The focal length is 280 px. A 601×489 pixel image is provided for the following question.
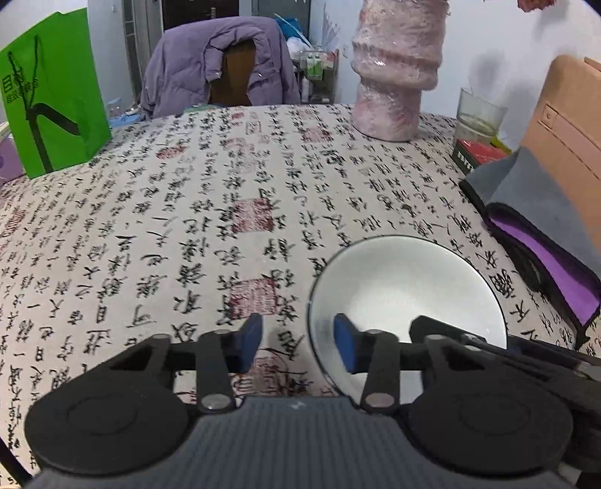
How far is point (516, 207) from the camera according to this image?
0.714 feet

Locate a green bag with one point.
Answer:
[52, 94]

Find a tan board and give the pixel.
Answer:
(570, 143)

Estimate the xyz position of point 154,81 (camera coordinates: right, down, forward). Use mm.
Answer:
(-539, -632, 807)

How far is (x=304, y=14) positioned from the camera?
202.8cm

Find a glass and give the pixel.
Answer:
(477, 117)

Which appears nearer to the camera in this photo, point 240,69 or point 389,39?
point 389,39

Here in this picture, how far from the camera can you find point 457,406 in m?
0.051

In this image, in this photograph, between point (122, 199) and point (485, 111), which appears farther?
point (485, 111)

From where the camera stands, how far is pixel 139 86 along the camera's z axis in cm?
272.5

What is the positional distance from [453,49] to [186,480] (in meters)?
0.931

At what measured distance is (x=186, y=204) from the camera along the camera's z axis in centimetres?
27.9

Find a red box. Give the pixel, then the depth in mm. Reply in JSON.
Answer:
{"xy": [481, 154], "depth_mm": 332}

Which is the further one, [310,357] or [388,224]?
[388,224]

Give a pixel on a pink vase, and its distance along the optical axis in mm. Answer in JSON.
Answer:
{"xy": [394, 83], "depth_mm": 324}

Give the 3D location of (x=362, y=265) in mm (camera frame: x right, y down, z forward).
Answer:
(38, 9, 165)

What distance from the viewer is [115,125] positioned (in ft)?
6.682

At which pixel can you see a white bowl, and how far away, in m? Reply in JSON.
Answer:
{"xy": [405, 286], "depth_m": 0.167}

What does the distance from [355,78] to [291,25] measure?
99.0cm

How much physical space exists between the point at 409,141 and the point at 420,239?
0.313m

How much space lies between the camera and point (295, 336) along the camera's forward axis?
0.619 feet

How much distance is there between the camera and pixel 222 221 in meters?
0.263

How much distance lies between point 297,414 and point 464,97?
1.592 feet
